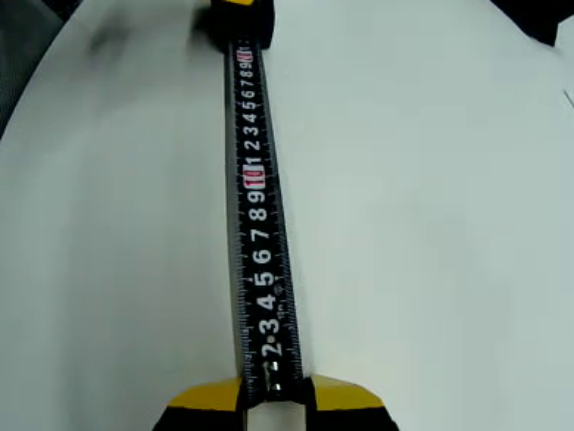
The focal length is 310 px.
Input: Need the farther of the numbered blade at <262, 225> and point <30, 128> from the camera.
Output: point <30, 128>
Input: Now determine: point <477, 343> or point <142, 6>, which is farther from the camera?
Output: point <142, 6>
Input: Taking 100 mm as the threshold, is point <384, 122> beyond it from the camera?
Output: yes
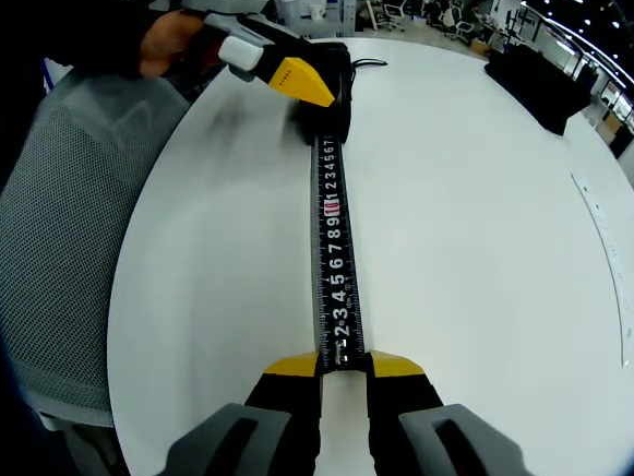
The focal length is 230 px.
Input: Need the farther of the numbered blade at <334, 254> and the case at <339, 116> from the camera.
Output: case
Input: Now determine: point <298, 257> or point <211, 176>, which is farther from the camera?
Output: point <211, 176>
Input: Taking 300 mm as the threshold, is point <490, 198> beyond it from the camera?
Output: no
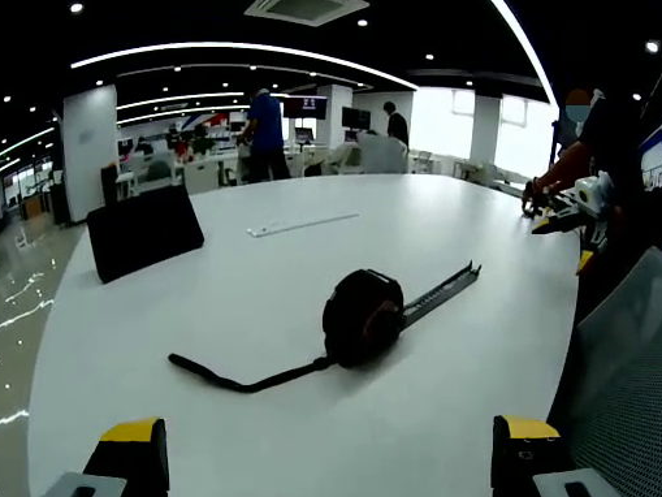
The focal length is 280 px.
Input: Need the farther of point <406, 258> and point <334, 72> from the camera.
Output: point <334, 72>
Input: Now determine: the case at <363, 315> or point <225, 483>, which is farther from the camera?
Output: case at <363, 315>
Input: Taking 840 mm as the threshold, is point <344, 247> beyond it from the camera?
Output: no
